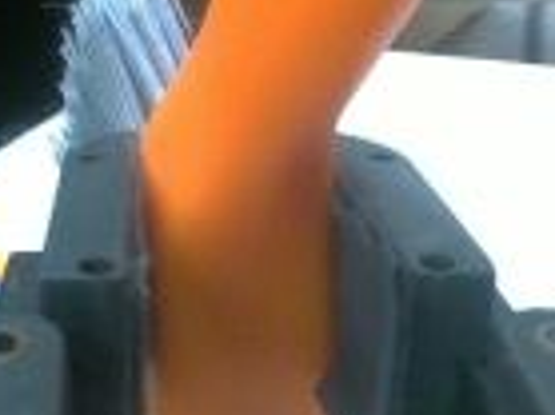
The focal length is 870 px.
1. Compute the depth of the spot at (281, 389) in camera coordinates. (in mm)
92 mm
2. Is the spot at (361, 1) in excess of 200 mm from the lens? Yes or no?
no
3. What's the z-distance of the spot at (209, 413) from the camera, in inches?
3.6 in
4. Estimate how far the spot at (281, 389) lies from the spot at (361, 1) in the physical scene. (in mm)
41 mm
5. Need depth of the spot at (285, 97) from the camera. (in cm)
7.9 cm
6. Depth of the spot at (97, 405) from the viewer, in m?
0.076 m
